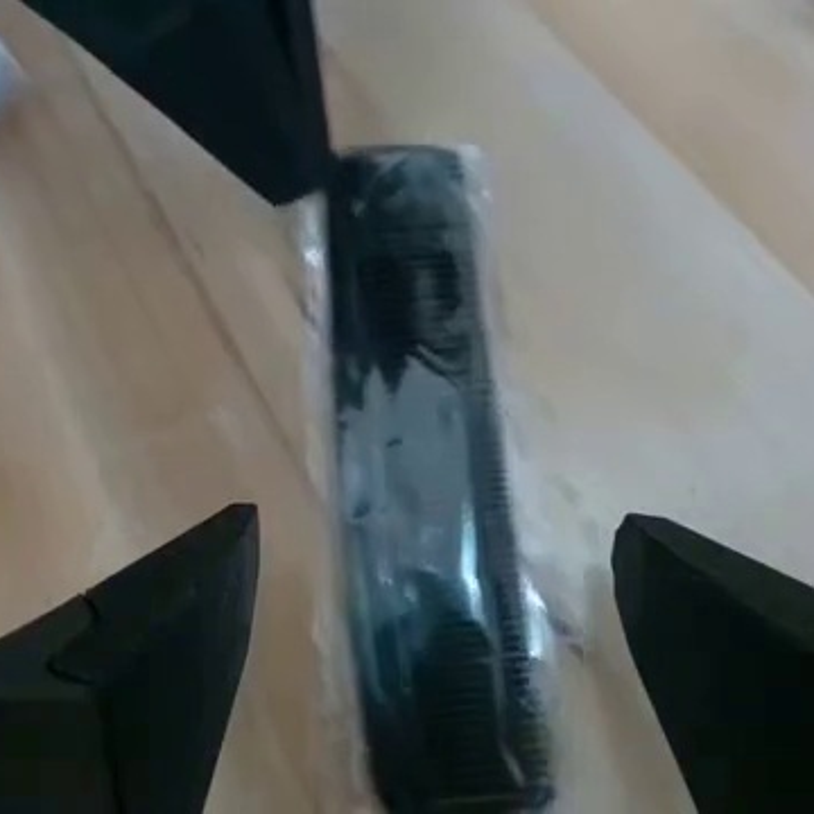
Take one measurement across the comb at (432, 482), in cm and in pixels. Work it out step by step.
Physical size ~ 2.9 cm
Endpoints: (340, 495), (506, 472)
Apparent size = sqrt((506 - 340)**2 + (495 - 472)**2) = 168 px
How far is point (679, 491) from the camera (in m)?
0.123
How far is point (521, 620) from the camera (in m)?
0.118
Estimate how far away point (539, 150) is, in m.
0.155
